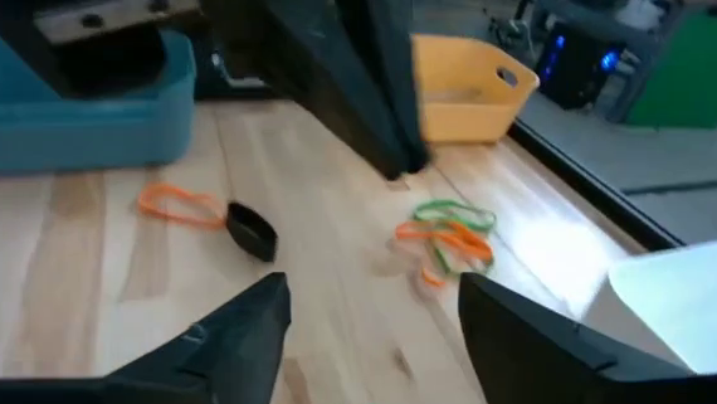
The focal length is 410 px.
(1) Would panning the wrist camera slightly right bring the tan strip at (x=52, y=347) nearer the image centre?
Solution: No.
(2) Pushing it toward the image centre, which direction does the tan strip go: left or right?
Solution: Right.
